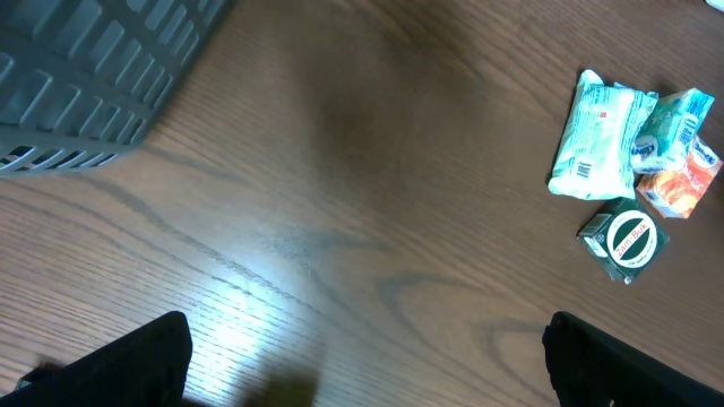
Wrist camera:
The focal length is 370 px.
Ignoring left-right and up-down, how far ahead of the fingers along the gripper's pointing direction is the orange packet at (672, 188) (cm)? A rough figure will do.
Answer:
25 cm
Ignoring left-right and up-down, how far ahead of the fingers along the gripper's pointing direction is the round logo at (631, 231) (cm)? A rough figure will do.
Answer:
24 cm
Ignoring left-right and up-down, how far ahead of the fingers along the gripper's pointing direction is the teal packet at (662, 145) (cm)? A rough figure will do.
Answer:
25 cm
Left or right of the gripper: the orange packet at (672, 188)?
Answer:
Right
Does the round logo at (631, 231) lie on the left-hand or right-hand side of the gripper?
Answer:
Right
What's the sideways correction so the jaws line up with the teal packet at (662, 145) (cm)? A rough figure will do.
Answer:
Right by 27 cm
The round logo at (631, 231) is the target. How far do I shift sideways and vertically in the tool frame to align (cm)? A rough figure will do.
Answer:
Right by 26 cm; down by 11 cm
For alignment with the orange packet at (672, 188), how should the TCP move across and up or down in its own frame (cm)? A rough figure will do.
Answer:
Right by 30 cm; down by 7 cm
